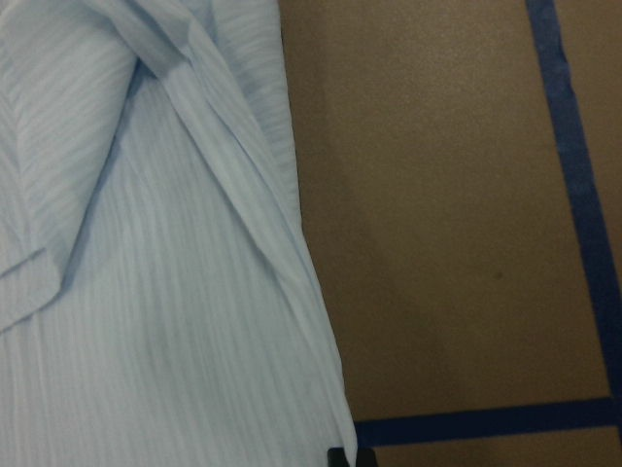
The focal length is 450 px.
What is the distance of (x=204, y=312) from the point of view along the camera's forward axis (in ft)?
0.597

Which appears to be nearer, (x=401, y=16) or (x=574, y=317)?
(x=574, y=317)

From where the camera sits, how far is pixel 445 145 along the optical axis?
0.176 metres

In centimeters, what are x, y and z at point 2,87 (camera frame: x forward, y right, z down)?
(21.0, -14.6, -6.8)

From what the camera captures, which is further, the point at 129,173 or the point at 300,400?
the point at 129,173

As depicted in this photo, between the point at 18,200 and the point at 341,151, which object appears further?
the point at 18,200

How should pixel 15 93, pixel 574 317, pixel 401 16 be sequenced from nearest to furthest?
pixel 574 317, pixel 401 16, pixel 15 93

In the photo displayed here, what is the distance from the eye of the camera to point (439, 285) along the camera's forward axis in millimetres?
171

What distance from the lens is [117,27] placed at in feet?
0.632

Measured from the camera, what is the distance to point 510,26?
17.5 centimetres

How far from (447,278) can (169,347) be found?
0.376ft

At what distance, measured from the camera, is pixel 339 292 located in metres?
0.178

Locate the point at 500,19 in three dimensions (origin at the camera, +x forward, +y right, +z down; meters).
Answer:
(0.176, 0.074, -0.083)

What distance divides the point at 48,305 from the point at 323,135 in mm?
143

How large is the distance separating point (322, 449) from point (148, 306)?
90mm

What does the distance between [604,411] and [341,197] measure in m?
0.120

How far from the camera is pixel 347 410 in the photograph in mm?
169

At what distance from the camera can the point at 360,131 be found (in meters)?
0.183

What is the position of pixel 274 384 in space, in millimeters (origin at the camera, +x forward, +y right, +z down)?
(173, -15, 59)

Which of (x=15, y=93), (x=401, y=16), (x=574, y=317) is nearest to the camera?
(x=574, y=317)

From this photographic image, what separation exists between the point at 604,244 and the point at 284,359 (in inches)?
4.90

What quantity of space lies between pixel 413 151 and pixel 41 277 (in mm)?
172

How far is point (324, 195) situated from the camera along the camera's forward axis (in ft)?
0.602
